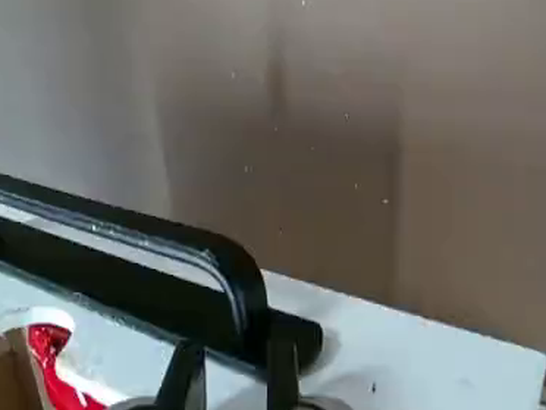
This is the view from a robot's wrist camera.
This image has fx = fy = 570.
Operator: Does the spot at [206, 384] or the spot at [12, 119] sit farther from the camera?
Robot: the spot at [12, 119]
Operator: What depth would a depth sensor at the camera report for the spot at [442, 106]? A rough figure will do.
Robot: 28 centimetres
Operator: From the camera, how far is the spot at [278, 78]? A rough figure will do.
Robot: 32 centimetres
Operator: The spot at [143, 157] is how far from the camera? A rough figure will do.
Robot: 42 centimetres
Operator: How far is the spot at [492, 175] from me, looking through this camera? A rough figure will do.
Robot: 28 centimetres
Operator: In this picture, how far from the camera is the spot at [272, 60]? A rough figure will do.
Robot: 32 centimetres
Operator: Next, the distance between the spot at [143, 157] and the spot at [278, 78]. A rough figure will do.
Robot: 14 centimetres
